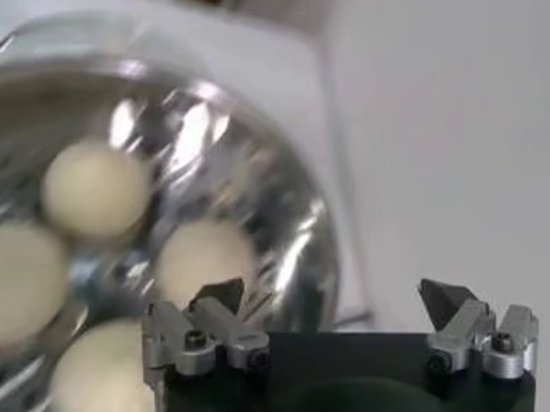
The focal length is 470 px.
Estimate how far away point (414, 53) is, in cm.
60.0
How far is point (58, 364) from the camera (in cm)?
28.2
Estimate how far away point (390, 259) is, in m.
0.582
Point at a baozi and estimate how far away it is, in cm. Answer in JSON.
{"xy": [98, 189], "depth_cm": 33.5}
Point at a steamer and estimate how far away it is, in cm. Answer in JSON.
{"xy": [264, 172], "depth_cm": 40.4}
